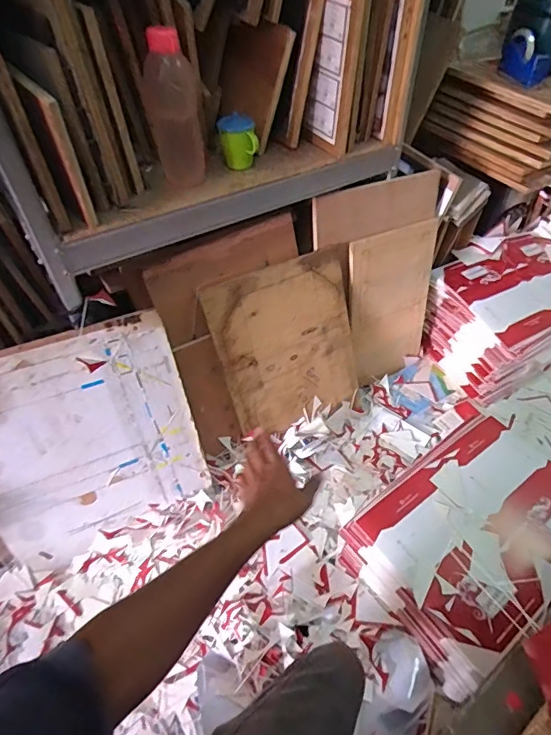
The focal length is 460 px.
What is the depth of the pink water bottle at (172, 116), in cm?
88.4
